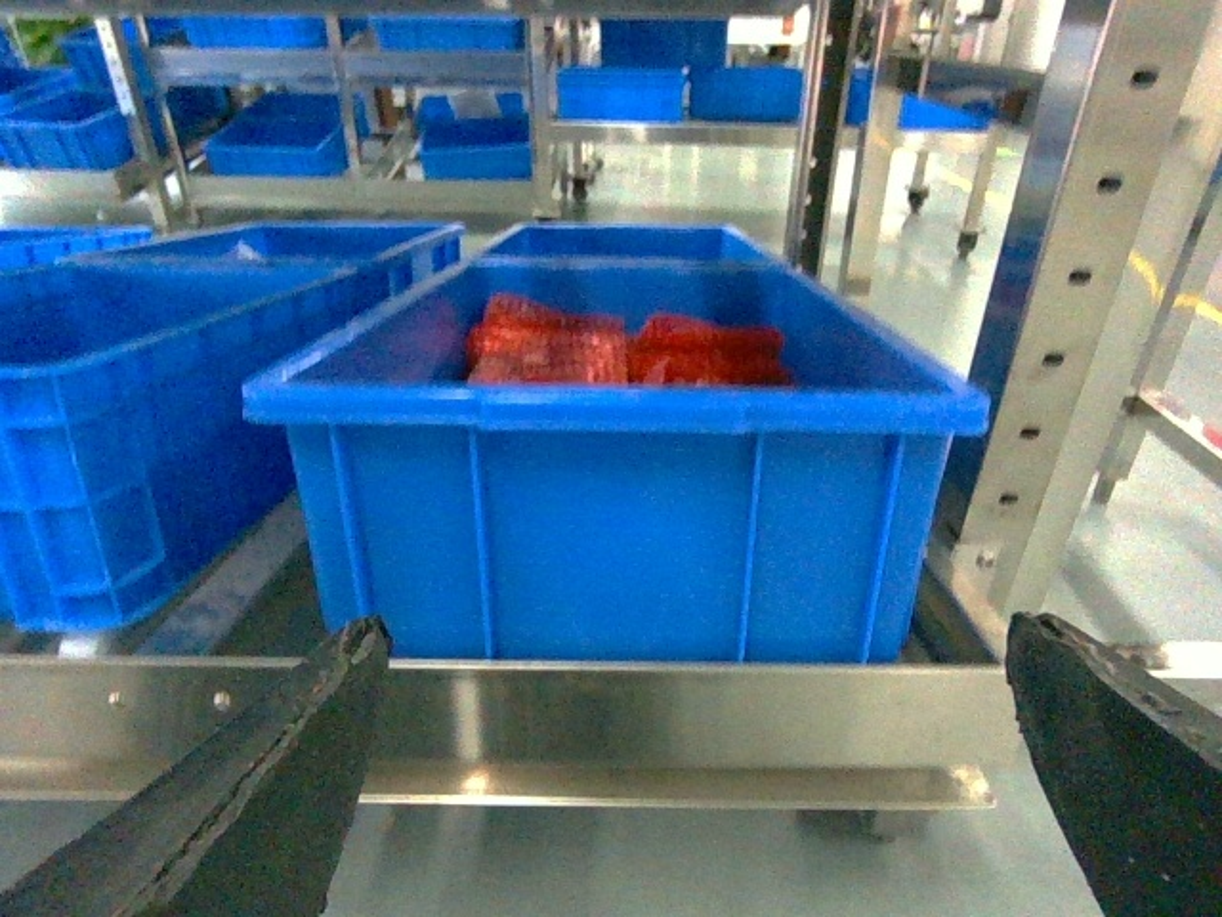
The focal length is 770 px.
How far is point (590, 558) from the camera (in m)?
0.39
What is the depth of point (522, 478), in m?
0.37
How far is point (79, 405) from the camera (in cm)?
41.5
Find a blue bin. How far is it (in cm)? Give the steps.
Position in the image: (634, 524)
Edges: (294, 456), (941, 464)
Size in the image = sqrt((941 - 294)**2 + (464 - 456)**2) = 647 px
Real size ~ 31.7 cm
Depth = focal length * real size / size in the image = 770 * 31.7 / 647 = 37.7 cm
